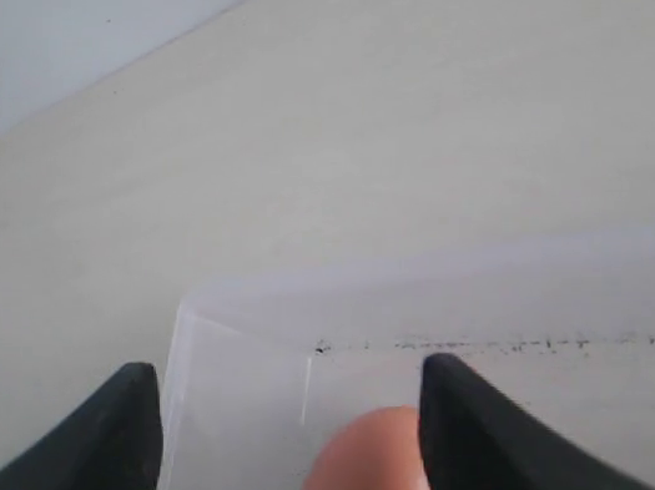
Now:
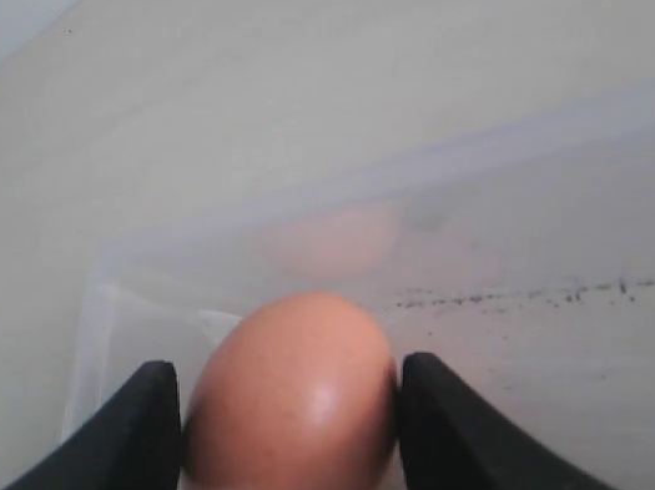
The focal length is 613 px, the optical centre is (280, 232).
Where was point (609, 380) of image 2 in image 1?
[539, 407]
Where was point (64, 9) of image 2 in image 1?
[105, 67]
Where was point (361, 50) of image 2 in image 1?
[370, 144]
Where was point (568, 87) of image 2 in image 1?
[522, 197]
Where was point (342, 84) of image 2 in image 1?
[354, 169]
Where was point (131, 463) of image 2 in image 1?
on the gripper
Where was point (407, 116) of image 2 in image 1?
[405, 202]
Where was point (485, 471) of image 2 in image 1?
on the gripper
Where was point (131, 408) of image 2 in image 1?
on the gripper
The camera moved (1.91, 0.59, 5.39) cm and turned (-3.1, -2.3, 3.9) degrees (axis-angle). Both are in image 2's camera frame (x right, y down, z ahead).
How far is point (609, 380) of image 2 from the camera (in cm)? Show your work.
In image 1: (539, 407)
Lens distortion: small
Corrected for the turn = (539, 407) rotated by (3.1, 2.3, -3.9) degrees = (575, 356)
Disparity in x = 575 - 609 = -34 px
Pixels from centre = 575 - 280 = 295 px
Depth = (focal length * move right - pixels from centre * move ahead) / disparity = (613 * 1.91 - 295 * 5.39) / (-34) = (1170.83 - 1590.05) / (-34) = -419.22 / (-34) = 12.3 cm
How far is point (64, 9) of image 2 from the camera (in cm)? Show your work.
In image 1: (105, 67)
Lens distortion: small
Corrected for the turn = (105, 67) rotated by (3.1, 2.3, -3.9) degrees = (117, 45)
Disparity in x = 117 - 64 = 53 px
Pixels from centre = 117 - 280 = -163 px
Depth = (focal length * move right - pixels from centre * move ahead) / disparity = (613 * 1.91 - (-163) * 5.39) / 53 = (1170.83 - (-878.57)) / 53 = 2049.4 / 53 = 38.7 cm
